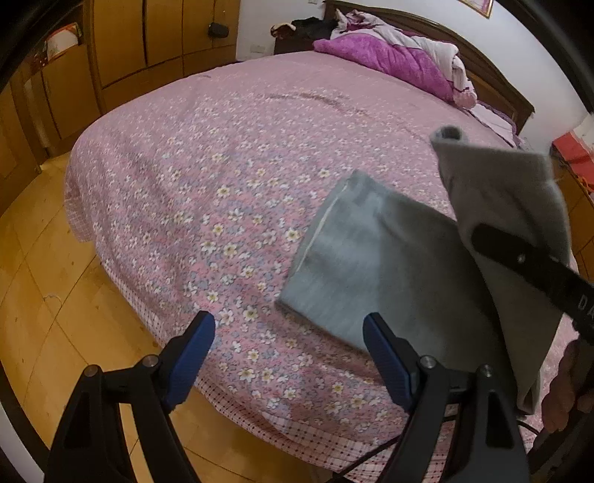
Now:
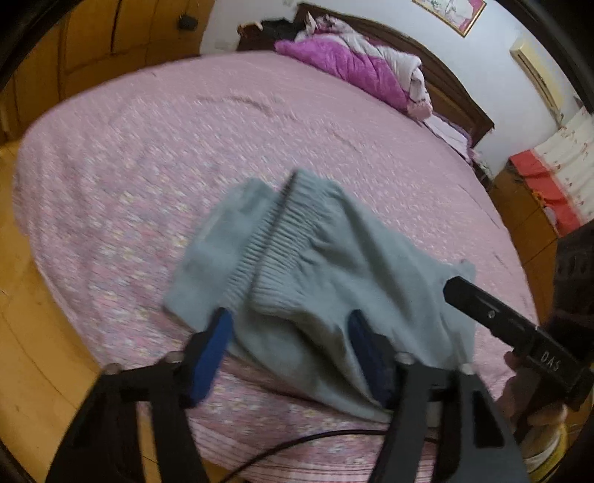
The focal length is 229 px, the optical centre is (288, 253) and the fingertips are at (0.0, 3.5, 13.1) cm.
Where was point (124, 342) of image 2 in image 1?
[229, 345]
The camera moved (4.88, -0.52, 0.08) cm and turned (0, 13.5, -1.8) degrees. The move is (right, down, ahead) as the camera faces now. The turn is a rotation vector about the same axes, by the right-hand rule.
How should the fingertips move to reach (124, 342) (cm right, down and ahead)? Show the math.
In image 1: (229, 345)
Lens distortion: too large to triangulate
Depth ≈ 12.9 cm
Right of the camera ≈ -12.3 cm
Down from the camera ≈ 6.6 cm
From the fingertips = (right, down, depth) − fingertips = (-12.3, 6.6, 12.9) − (0.0, 3.5, 13.1) = (-12.3, 3.1, -0.2) cm
Would closing now pinch that exact spot? no
